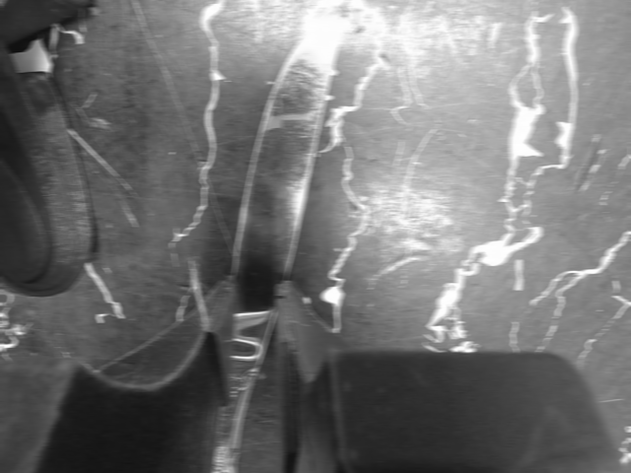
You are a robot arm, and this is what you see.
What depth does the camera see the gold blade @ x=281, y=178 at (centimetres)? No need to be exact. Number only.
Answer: 14
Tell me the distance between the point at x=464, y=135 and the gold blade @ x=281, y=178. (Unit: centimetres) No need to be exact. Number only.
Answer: 6
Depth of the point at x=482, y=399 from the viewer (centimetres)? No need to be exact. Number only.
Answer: 3
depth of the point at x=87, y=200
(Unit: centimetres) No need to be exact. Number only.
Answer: 14
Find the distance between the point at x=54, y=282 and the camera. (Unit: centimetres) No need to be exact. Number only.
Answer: 13
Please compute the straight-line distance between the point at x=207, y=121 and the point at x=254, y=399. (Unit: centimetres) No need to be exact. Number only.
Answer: 11
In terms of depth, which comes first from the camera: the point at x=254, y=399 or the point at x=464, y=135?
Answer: point at x=464, y=135
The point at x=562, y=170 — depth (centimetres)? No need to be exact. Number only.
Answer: 14
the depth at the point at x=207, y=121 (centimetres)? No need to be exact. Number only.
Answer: 13
